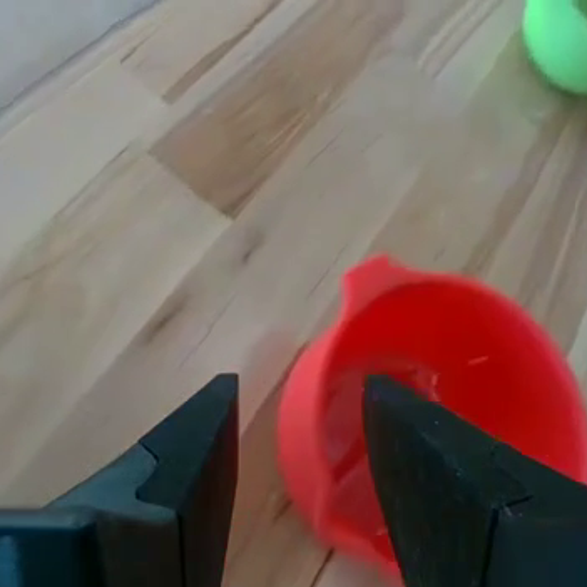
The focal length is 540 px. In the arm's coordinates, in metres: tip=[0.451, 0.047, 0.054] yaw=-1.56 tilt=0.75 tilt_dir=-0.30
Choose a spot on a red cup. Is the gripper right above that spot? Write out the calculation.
Red cup: pixel (430, 331)
Where the gripper would land: (237, 437)
Error right in the image ≈ 0.049 m
Error up in the image ≈ 0.027 m
Image right, in the arm's axes = (cos(yaw), sin(yaw)) = (cos(-1.56), sin(-1.56)) = (0.011, -1.000)
Image up, in the arm's axes = (-sin(yaw), cos(yaw)) = (1.000, 0.011)
Move = error right × image right + error up × image up = 0.049 × (0.011, -1.000) + 0.027 × (1.000, 0.011) = (0.028, -0.049) m
Target = tip + move = (0.451, 0.047) + (0.028, -0.049) = (0.479, -0.002) m
Length of the move = √(0.028² + (-0.049)²) = 0.056 m
Lined up (within 0.02 m)? 0.056 ≥ 0.02, so no
